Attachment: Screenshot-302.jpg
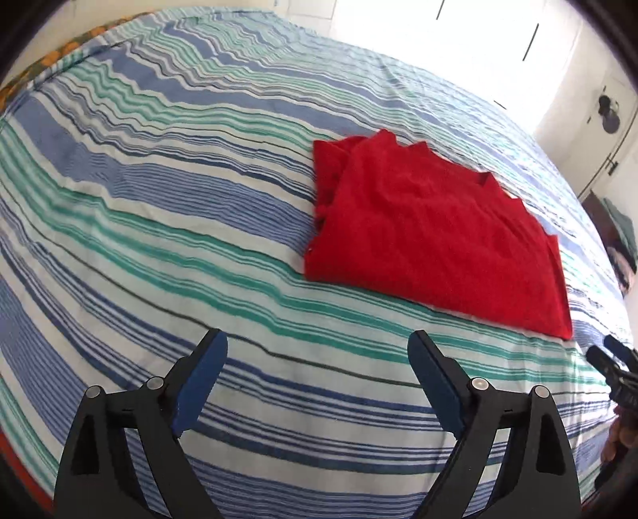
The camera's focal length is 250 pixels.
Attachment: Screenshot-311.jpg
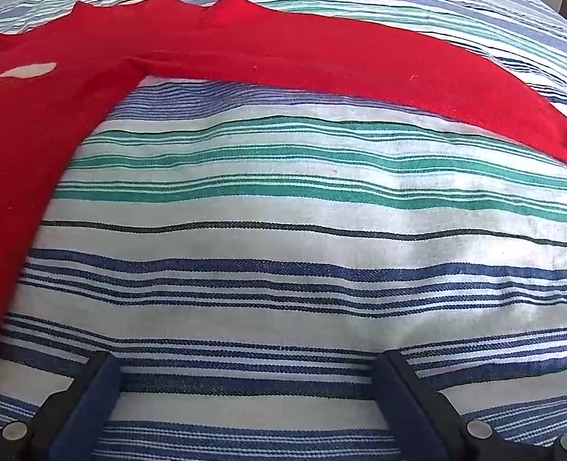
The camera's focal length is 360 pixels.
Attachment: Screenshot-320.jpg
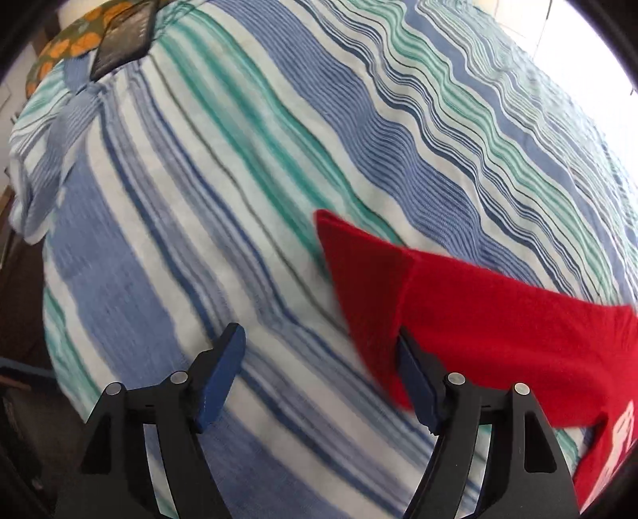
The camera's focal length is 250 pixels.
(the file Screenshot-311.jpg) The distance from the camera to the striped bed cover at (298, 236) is 125 millimeters.
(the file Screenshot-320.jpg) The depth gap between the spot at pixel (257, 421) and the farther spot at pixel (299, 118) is 60 millimeters.
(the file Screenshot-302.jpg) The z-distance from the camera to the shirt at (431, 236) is 195 millimeters.
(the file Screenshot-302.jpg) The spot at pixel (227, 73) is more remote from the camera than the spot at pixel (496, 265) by 147 millimeters.
